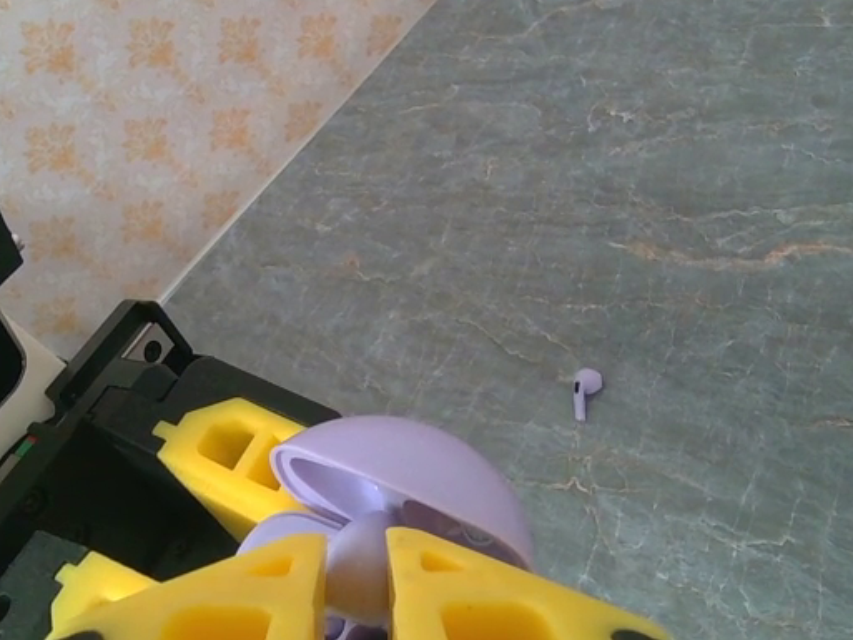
Ignoring left-right and up-down, how far ahead of the fingers along the tool axis is the lilac charging case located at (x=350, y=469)?
about 1.4 cm
The lilac charging case is the target. How far do I shift sideways and vertically to align?
left: 0.1 cm, up: 0.5 cm
Does the lilac earbud located at (x=589, y=379) lie left or right of the jaws?
right
Does the TCP fall short of the lilac earbud located at (x=589, y=379) after 20 cm along its heading? Reply YES or NO.
YES
